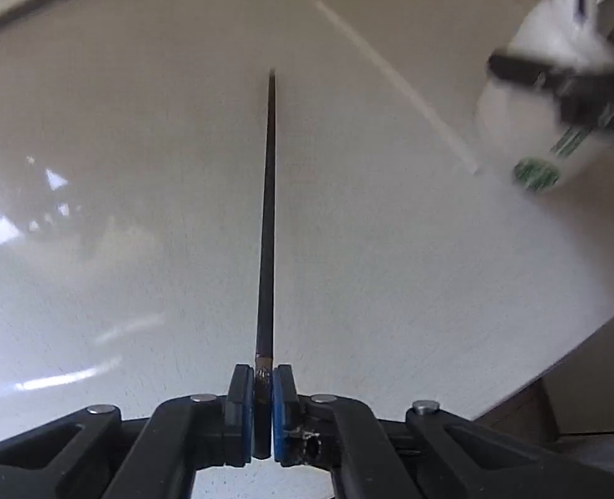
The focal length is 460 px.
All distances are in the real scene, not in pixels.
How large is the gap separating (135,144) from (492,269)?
231 mm

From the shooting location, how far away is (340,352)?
241 mm

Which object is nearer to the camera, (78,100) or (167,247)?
(167,247)

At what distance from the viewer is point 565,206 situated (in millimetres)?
292

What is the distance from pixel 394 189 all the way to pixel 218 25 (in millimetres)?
180

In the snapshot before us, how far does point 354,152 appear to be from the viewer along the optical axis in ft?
0.938

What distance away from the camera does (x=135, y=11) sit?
12.49 inches

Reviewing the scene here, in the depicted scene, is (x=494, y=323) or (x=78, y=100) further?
(x=78, y=100)

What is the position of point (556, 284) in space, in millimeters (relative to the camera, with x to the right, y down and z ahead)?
(161, 21, 269)

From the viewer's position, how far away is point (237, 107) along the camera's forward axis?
290mm

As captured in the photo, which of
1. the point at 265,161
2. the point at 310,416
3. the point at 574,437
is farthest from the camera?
the point at 574,437

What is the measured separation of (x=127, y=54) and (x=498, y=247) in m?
0.284

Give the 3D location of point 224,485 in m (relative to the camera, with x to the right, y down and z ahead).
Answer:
(-0.040, 0.118, 0.211)

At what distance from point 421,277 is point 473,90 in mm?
157

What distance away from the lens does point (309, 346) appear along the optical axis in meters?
0.241

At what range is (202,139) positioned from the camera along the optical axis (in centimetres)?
27.9

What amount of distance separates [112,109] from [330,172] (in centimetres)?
14.9

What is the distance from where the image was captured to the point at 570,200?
0.294 m

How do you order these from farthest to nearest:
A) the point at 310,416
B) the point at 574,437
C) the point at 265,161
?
the point at 574,437 > the point at 265,161 > the point at 310,416

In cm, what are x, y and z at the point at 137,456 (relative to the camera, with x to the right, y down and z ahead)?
(-2.8, 3.4, 6.9)

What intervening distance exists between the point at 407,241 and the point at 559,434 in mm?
1035

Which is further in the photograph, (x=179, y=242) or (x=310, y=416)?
(x=179, y=242)

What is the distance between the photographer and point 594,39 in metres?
0.180
